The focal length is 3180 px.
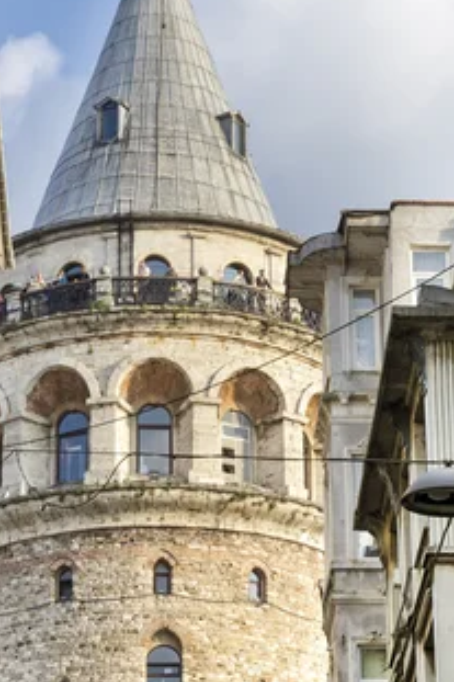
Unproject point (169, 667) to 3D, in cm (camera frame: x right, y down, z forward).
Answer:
(-131, 752, 7293)

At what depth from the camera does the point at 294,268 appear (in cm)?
4528

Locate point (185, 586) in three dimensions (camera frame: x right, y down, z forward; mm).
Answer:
(-965, 5693, 73533)

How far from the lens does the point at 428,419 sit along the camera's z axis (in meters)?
34.0

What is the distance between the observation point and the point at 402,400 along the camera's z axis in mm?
36204

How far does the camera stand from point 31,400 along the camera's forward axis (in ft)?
251

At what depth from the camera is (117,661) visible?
72532mm

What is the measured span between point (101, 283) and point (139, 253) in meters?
1.42

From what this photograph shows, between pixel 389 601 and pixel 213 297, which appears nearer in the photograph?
pixel 389 601

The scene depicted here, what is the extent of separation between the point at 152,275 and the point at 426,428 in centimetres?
4435

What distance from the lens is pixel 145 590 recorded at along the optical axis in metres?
73.3

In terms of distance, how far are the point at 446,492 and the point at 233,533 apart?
49.1 meters

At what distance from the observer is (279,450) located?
75.2 m

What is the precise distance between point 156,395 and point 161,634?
671 cm

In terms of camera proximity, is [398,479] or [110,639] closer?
[398,479]

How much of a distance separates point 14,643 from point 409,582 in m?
38.1

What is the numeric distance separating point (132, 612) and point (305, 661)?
4.31 metres

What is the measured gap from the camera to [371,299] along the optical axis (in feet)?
148

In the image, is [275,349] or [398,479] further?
[275,349]

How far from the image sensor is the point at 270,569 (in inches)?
2929

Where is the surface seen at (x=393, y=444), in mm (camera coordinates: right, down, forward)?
(1973, 1220, 37632)
